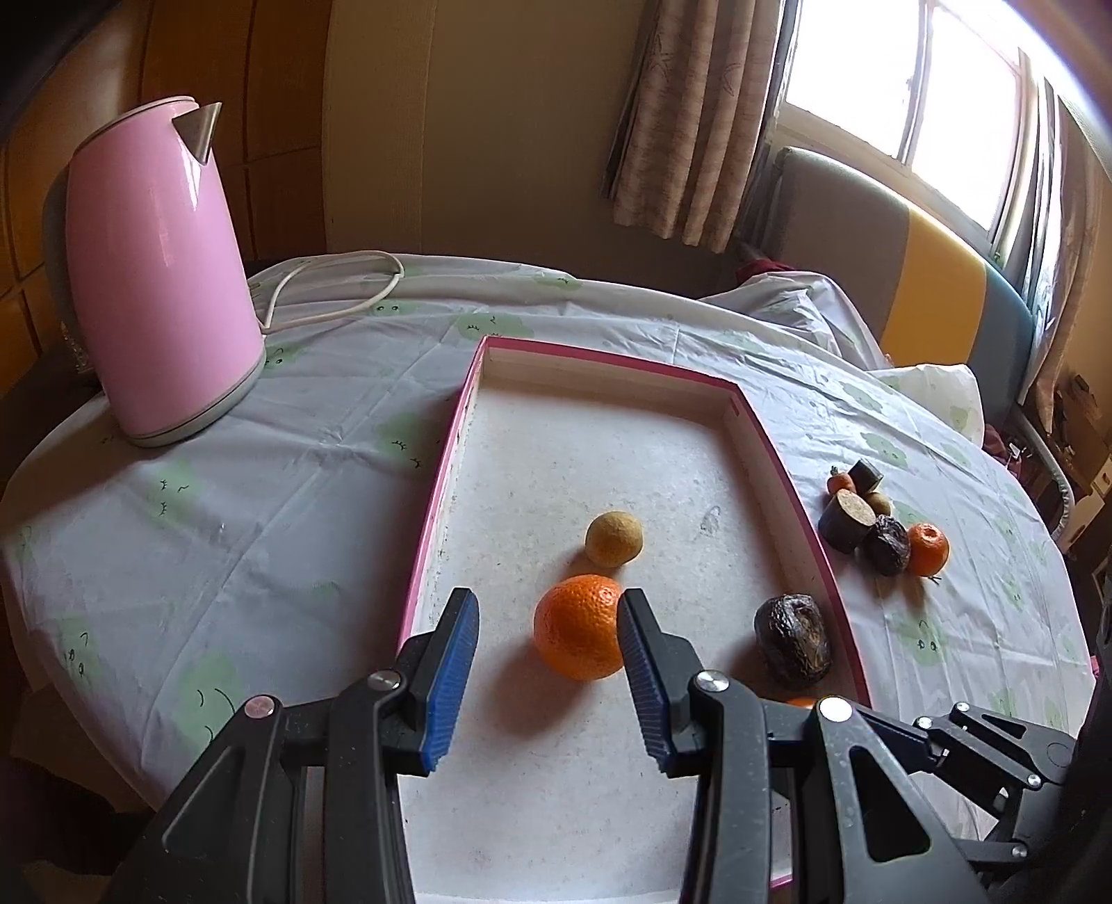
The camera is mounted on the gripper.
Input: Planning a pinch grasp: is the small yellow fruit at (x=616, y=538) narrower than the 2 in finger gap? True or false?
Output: True.
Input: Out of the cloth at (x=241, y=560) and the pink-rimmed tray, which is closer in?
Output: The pink-rimmed tray.
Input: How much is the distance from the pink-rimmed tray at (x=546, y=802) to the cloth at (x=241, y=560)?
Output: 6.9 in.
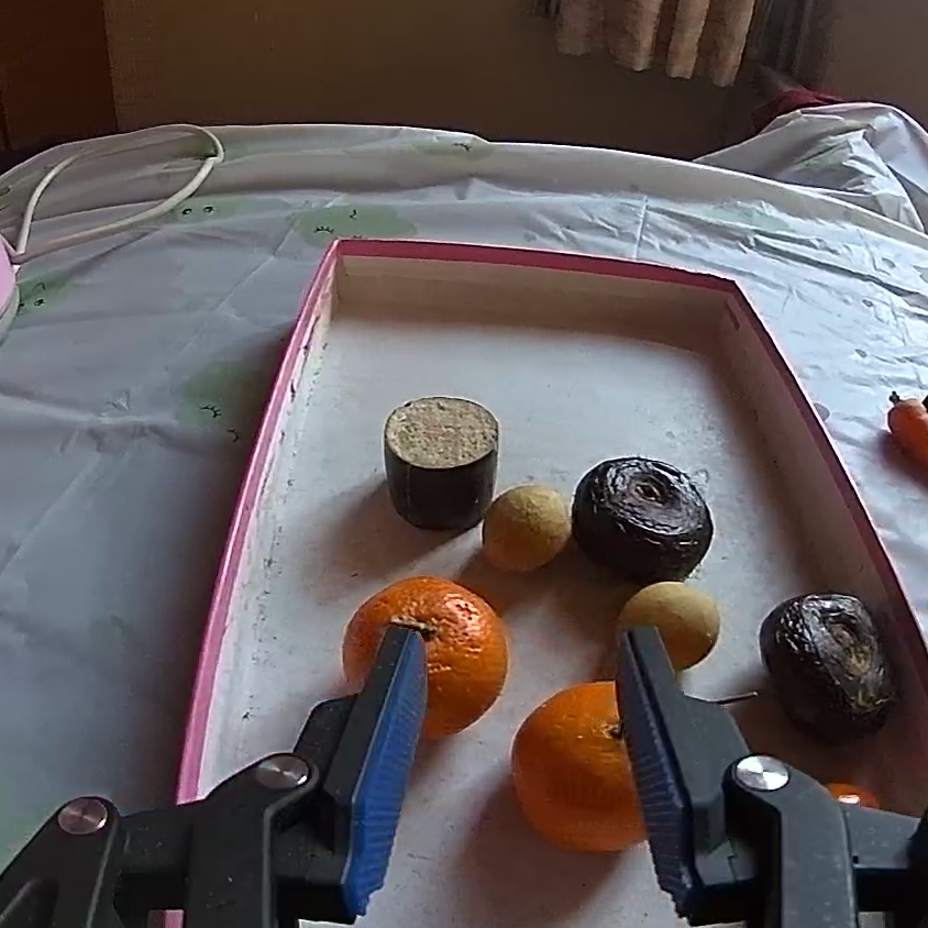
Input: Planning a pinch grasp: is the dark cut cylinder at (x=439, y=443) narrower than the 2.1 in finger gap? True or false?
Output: True.
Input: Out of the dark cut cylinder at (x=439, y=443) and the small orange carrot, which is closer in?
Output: The dark cut cylinder.
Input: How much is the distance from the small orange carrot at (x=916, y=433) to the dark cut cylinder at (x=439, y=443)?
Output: 8.4 in.
